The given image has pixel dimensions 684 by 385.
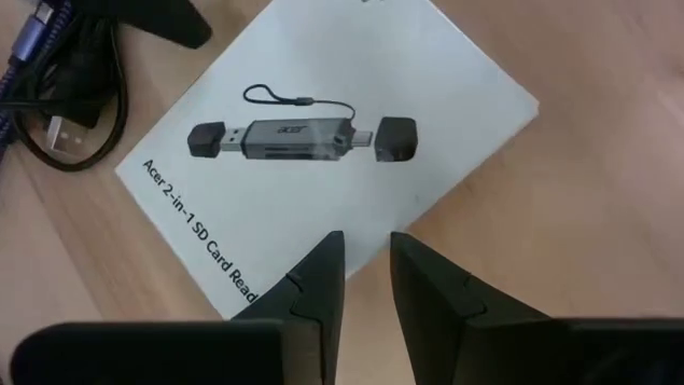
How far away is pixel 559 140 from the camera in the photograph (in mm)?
105

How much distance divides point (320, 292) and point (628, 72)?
0.107 metres

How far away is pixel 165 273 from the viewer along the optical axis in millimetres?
138

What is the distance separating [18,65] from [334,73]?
0.134 meters

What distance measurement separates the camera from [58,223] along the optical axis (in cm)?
15.2

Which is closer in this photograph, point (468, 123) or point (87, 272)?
point (468, 123)

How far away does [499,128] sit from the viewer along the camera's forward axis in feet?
0.330

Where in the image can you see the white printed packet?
[320,149]

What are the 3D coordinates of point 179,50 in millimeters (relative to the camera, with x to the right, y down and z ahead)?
(-66, -57, 141)

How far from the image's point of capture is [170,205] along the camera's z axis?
119 mm

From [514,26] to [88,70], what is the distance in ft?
0.518

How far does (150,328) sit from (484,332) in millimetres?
47

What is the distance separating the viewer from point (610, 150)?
0.335 ft

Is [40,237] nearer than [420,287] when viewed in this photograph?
No

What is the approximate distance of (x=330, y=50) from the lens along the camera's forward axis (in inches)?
4.30

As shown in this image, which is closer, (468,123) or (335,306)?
(335,306)

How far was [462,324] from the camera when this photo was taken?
0.199 ft

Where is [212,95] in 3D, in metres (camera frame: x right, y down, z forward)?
(-0.043, -0.032, 0.115)
